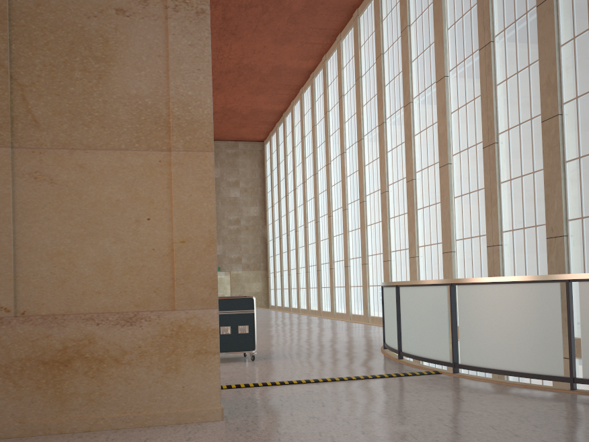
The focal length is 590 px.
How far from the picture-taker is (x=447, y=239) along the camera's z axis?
2382cm

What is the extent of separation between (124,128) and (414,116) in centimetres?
2132

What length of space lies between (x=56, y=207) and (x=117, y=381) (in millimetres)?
2302

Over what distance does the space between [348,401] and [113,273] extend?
12.5 feet

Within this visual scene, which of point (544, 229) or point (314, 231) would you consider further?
point (314, 231)

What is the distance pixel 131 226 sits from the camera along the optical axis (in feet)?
25.1

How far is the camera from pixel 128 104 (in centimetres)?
782

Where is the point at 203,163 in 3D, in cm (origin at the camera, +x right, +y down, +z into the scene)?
(-120, -75, 792)

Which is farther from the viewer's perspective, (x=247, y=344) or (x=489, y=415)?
(x=247, y=344)

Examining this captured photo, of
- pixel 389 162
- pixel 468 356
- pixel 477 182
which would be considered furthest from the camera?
pixel 389 162

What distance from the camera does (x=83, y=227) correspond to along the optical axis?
7514 mm

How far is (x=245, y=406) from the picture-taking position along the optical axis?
27.6ft

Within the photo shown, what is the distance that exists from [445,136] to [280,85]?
81.3 feet

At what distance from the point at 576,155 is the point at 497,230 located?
4247mm

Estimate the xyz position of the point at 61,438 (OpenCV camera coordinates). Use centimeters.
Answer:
(-275, 256, 685)

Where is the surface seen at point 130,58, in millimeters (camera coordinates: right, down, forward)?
(-2116, -2083, 7898)

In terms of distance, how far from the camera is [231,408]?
8.35m

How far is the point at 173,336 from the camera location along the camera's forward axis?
7562 mm

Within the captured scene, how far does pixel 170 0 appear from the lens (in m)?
8.08

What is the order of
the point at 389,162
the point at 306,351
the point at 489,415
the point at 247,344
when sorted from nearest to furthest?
1. the point at 489,415
2. the point at 247,344
3. the point at 306,351
4. the point at 389,162

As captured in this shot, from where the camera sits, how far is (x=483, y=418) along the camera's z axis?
23.6ft

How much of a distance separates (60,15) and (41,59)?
2.03 ft

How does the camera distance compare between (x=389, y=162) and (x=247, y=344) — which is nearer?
(x=247, y=344)
